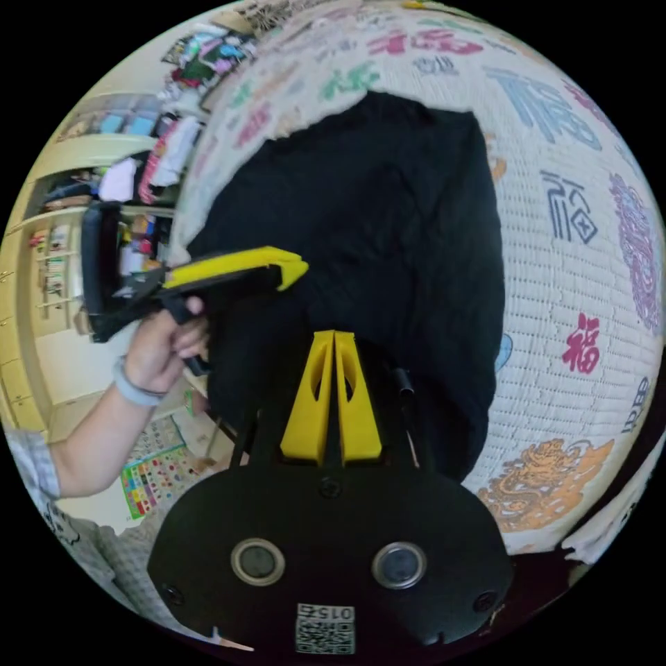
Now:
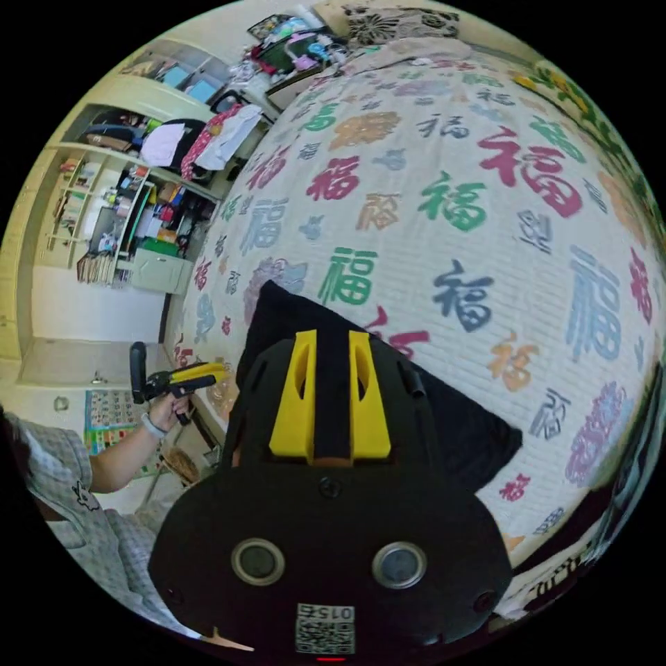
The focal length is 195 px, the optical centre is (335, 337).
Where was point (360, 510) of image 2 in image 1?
on the gripper
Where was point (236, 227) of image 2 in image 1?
[190, 212]
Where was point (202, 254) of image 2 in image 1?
[173, 253]
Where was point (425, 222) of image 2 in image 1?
[325, 106]
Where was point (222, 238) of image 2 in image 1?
[182, 229]
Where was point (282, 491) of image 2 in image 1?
on the gripper
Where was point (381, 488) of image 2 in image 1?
on the gripper
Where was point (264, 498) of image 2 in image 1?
on the gripper
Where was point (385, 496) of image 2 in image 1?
on the gripper
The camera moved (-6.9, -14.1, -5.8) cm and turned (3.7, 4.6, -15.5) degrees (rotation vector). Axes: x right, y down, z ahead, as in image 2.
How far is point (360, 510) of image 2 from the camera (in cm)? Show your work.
Same point in image 1: it moves with the camera, so can't triangulate
Estimated depth ~ 3.9 cm
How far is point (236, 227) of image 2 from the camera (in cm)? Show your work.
Same point in image 1: (190, 212)
Lens distortion: too large to triangulate
Estimated depth ~ 47.6 cm
